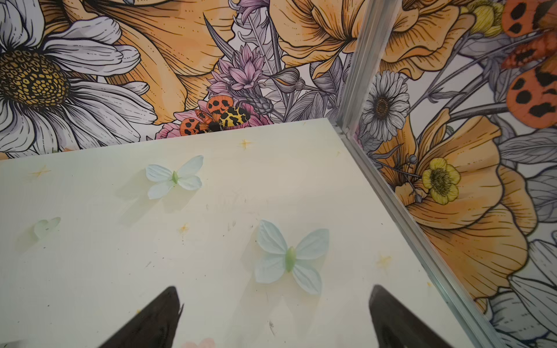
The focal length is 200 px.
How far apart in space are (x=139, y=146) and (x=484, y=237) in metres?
0.581

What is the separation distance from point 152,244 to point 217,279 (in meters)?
0.109

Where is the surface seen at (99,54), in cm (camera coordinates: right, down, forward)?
(-27.2, -18.6, 30.5)

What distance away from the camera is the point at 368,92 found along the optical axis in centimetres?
41.2

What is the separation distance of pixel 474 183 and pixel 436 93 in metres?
0.125

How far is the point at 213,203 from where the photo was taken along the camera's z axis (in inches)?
12.59

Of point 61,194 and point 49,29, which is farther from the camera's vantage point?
point 61,194

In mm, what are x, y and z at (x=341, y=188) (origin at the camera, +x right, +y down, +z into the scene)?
(118, 11, 338)

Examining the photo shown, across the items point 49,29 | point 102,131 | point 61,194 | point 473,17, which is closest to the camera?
point 473,17

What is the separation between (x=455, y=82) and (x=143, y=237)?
469 mm

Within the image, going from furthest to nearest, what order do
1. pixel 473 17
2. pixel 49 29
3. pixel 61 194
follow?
pixel 61 194
pixel 49 29
pixel 473 17

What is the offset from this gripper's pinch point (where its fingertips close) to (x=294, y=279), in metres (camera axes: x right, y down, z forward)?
(0.026, 0.066, 0.155)

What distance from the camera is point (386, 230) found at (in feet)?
0.956

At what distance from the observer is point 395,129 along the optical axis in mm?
360

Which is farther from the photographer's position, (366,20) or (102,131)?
(102,131)

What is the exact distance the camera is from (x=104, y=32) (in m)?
0.288

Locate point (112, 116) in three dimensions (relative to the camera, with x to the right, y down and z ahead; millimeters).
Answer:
(-310, -118, 375)

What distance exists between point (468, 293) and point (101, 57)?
0.635m

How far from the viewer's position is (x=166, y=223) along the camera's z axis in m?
0.299

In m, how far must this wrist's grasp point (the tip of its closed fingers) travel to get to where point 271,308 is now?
0.163

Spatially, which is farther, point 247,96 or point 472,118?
point 247,96

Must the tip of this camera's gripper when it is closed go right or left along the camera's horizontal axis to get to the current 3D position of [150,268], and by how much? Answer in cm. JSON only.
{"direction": "left", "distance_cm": 16.2}

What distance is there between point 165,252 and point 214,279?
0.082 metres

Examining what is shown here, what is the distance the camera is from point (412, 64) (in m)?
0.306

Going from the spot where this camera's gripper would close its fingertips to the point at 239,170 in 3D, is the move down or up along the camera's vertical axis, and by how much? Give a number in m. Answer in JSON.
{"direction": "up", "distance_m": 0.069}

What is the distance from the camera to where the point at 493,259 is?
23.9cm

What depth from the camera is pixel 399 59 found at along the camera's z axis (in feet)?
1.073
